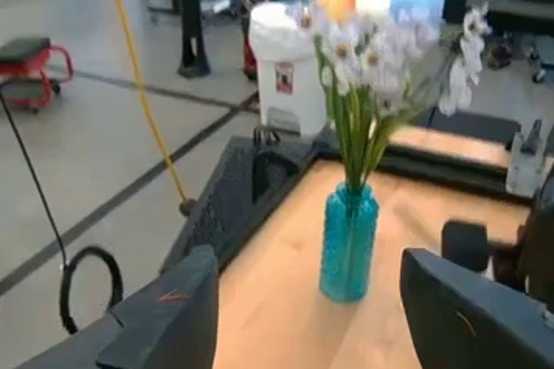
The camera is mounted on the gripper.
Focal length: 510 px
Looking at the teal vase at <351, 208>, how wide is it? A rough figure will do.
Roughly 5 cm.
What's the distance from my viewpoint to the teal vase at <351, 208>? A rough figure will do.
51 cm.
